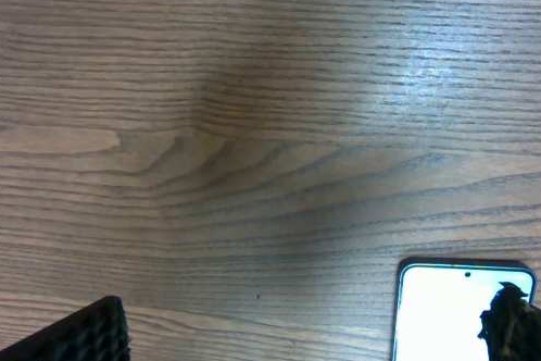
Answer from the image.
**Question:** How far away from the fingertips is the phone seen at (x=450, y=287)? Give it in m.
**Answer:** 0.151 m

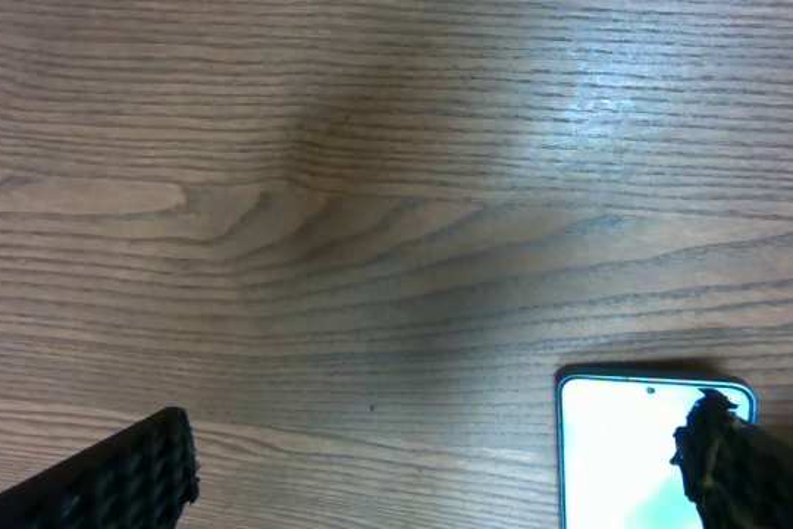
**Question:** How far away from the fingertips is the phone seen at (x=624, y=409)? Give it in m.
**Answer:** 0.147 m

